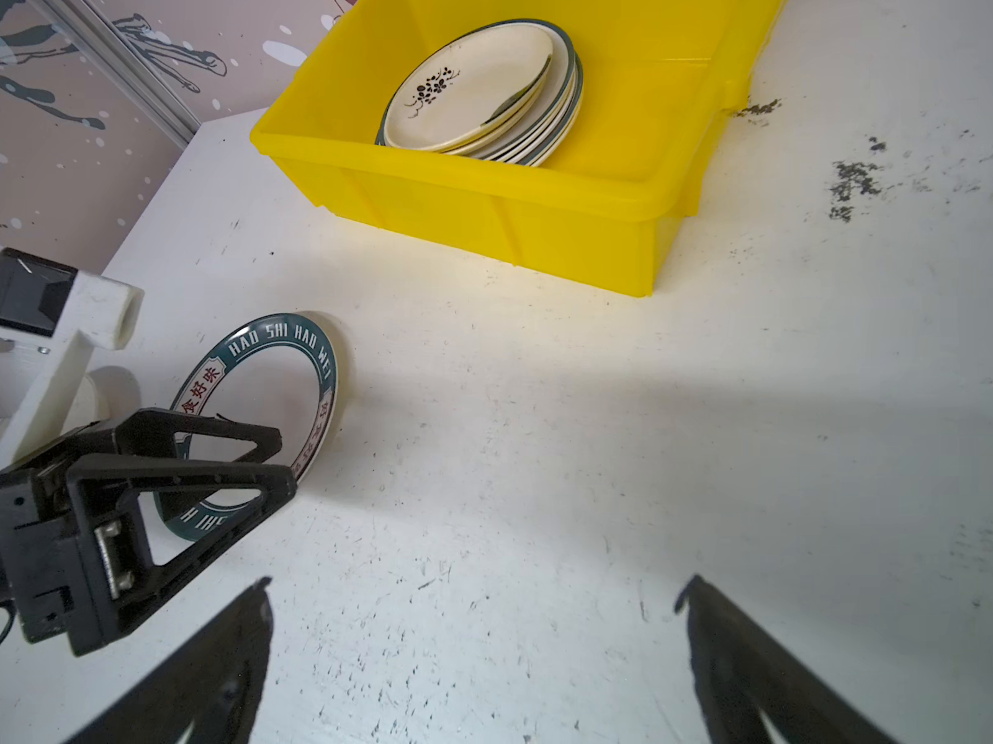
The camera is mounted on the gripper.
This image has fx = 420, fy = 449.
**Looking down the gripper's axis, how far ahead of the tips is the yellow plastic bin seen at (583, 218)?**
17.8 centimetres

**Report the depth value at the plate seen at (467, 88).**
37.8 centimetres

**In this wrist-cam shot, is the yellow plastic bin on the left or the right side of the fingers?**
right

**Lateral shift needed to align the end effector with the plate seen at (467, 88)?**
left 0.7 centimetres

